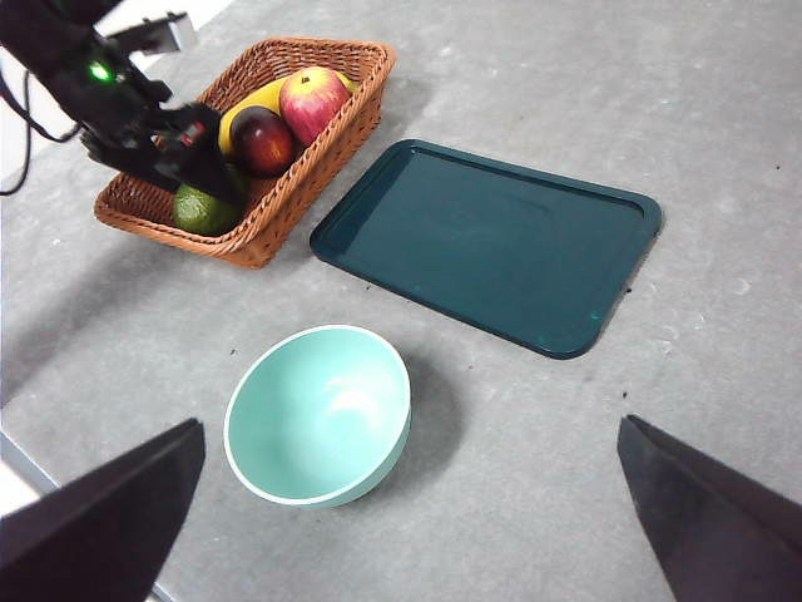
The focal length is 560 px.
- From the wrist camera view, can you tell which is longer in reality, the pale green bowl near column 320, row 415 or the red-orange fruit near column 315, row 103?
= pale green bowl
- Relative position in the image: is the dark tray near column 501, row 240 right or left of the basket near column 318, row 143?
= right
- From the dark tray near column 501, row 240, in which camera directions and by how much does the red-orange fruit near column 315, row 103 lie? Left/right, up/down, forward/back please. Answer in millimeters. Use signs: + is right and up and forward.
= (-166, 137, 71)
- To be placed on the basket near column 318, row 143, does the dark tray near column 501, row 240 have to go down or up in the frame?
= up
